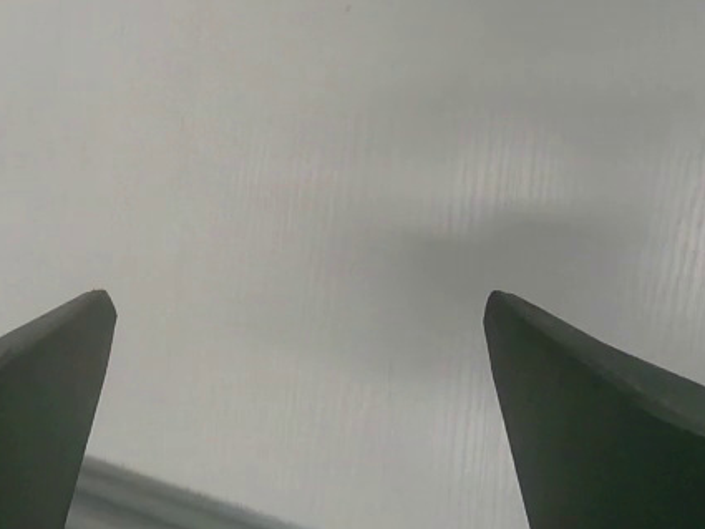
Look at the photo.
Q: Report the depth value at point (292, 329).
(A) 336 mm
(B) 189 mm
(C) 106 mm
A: A
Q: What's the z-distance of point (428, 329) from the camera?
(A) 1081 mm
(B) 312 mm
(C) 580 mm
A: B
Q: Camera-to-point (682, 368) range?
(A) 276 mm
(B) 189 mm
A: A
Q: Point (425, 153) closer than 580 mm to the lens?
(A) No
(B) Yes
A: B
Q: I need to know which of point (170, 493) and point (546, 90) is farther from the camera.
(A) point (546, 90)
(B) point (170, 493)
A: B
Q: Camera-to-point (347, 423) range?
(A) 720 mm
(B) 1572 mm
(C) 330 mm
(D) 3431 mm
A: C
